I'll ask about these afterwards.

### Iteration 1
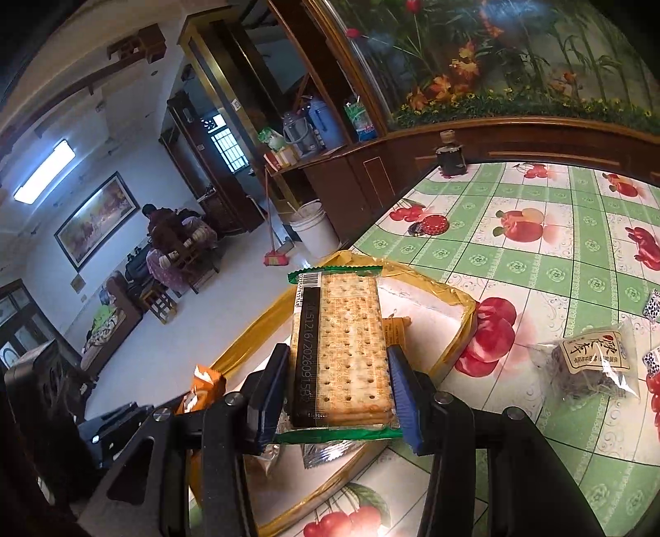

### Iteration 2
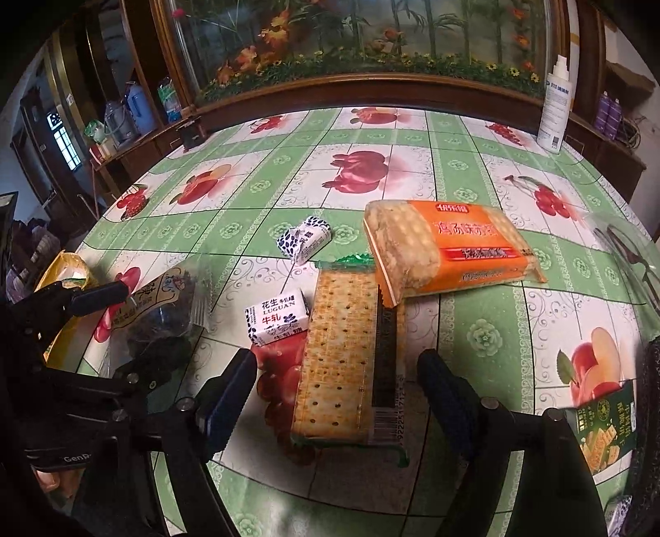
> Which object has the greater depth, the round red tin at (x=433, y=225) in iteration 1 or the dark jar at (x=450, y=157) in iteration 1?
The dark jar is further.
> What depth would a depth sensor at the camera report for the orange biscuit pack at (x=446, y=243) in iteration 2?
About 0.12 m from the camera.
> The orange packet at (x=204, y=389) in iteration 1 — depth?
That's 0.16 m.
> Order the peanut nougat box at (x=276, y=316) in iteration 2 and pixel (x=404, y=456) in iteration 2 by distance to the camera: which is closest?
Pixel (x=404, y=456) in iteration 2, I think.
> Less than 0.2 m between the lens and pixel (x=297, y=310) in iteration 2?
yes
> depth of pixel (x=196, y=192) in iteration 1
I'd say 4.07 m.
